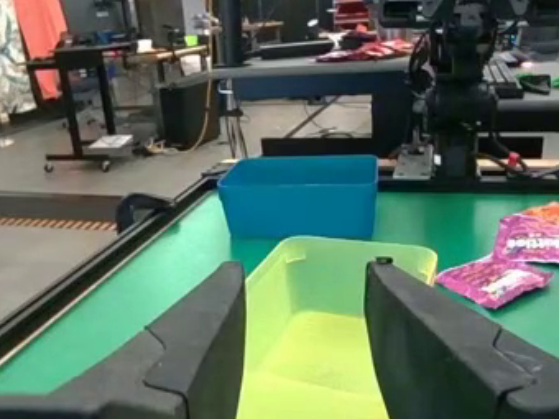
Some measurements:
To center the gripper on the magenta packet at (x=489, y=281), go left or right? Right.
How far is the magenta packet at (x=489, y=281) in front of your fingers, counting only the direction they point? 12.9 inches.
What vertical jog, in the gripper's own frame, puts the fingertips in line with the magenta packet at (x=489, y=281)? Down 7.3 inches.
